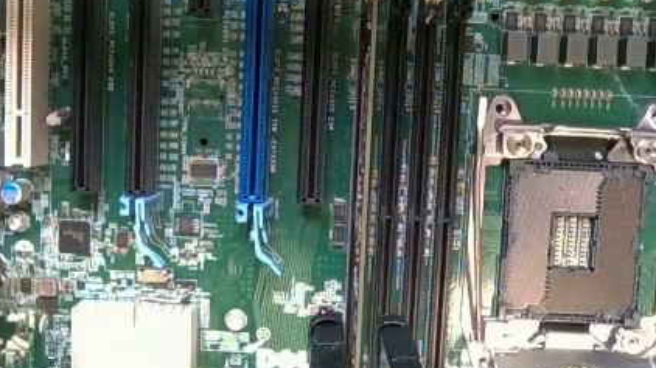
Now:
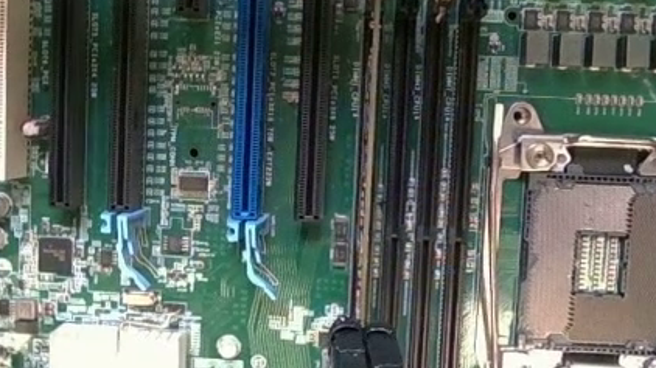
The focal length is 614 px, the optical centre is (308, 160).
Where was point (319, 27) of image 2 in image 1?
[320, 26]
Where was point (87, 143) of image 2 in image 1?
[105, 133]
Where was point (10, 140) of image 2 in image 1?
[34, 130]
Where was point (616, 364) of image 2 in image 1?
[586, 331]
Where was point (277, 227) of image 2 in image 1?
[280, 210]
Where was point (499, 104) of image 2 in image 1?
[483, 98]
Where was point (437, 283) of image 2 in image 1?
[427, 260]
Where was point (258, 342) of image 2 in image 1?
[263, 315]
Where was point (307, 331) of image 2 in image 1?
[307, 305]
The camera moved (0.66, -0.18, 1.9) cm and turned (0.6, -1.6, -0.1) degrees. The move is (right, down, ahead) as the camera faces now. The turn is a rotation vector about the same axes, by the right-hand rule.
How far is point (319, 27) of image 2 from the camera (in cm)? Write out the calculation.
Match in image 1: (320, 26)
Lens distortion: small
Without the rotation = (320, 26) rotated by (-0.6, 1.6, 0.1) degrees = (337, 33)
Shift in x = 337 − 319 = 18 px
Pixels from centre = 337 − 308 = 29 px
Depth = (focal length × move right − pixels from centre × move ahead) / shift = (614 × 0.66 − 29 × 1.9) / 18 = (405.24 − 55.1) / 18 = 350.14 / 18 = 19.5 cm
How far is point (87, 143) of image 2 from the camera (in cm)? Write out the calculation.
Match in image 1: (105, 133)
Lens distortion: small
Without the rotation = (105, 133) rotated by (-0.6, 1.6, 0.1) degrees = (124, 139)
Shift in x = 124 − 87 = 37 px
Pixels from centre = 124 − 308 = -184 px
Depth = (focal length × move right − pixels from centre × move ahead) / shift = (614 × 0.66 − (-184) × 1.9) / 37 = (405.24 − (-349.6)) / 37 = 754.84 / 37 = 20.4 cm
